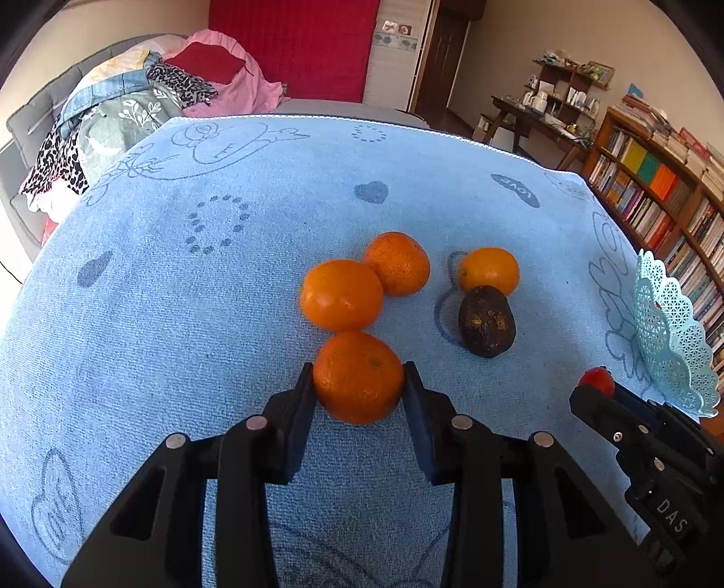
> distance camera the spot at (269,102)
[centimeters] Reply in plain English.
Maybe 142.4 cm.
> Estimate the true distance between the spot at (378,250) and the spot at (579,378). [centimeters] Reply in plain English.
I get 17.1 cm.
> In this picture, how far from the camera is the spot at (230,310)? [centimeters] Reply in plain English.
The depth is 13.9 cm.
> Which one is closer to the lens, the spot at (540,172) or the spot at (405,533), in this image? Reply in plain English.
The closer one is the spot at (405,533).
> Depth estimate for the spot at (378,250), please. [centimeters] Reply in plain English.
14.8 cm.
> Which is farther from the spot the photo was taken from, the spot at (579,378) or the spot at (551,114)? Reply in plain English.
The spot at (551,114), I'd say.
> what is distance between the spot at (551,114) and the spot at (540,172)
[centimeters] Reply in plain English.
Around 208.6 cm, point to point.
